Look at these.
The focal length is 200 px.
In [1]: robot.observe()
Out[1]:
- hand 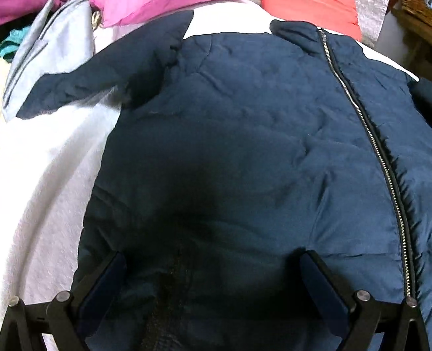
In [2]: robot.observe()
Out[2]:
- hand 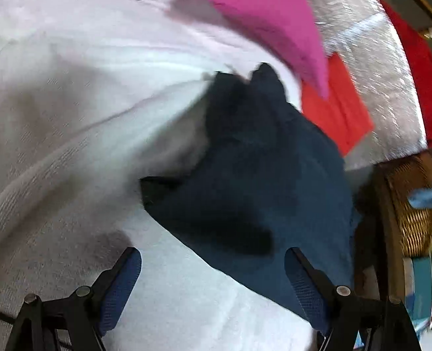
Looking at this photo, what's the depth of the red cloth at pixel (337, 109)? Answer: Close to 66.5 cm.
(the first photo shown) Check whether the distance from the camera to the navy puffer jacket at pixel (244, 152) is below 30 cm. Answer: yes
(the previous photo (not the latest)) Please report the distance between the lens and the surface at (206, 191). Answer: 13.1 cm or so.
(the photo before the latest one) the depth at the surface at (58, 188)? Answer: I'd say 15.4 cm.
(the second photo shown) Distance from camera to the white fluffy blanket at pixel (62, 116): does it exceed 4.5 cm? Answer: yes
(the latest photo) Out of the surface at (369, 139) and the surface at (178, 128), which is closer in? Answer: The surface at (178, 128), it seems.
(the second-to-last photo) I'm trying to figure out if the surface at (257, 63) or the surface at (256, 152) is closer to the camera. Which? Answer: The surface at (256, 152), I think.
